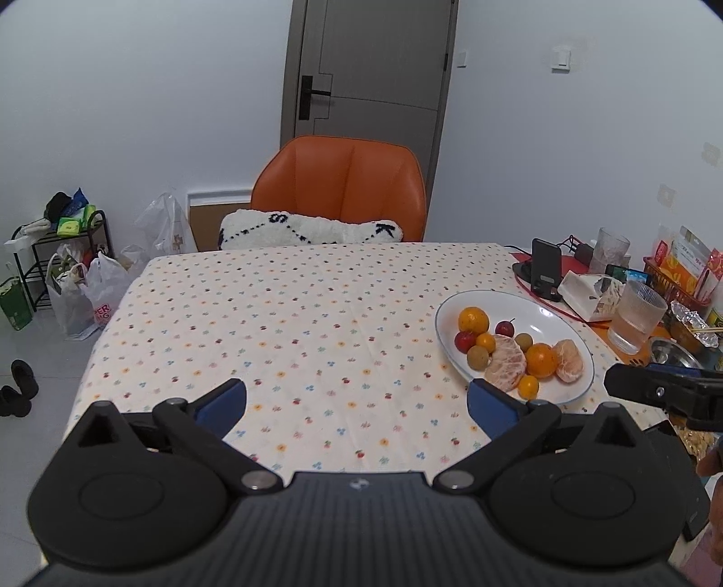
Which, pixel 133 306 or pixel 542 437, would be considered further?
pixel 133 306

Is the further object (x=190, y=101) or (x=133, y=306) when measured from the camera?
(x=190, y=101)

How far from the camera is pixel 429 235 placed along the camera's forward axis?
77.37 inches

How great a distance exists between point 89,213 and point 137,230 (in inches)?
12.59

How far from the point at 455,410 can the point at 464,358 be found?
0.074m

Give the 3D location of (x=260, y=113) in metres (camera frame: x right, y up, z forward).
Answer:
(-0.484, 0.934, 1.426)

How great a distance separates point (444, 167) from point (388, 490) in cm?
190.3

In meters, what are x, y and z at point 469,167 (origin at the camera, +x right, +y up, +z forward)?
(0.545, 0.664, 1.503)

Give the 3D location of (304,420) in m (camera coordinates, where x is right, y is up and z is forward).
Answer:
(-0.049, -0.106, 0.286)

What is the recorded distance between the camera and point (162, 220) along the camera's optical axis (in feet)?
4.412

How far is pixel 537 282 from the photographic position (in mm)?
531

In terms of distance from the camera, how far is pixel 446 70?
1.491m

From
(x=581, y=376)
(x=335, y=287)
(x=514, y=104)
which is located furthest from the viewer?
(x=514, y=104)

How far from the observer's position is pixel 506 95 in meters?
1.153

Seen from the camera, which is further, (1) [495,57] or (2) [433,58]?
(2) [433,58]

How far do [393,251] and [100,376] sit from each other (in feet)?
1.656

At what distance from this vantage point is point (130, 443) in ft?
0.202

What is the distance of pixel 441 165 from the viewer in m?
1.749

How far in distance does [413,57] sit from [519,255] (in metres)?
1.413

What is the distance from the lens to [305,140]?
0.870 m

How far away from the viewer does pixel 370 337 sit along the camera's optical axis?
1.295 feet

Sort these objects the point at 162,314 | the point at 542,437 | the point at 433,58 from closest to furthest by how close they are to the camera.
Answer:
1. the point at 542,437
2. the point at 162,314
3. the point at 433,58

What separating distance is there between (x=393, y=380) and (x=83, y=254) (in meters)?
1.768
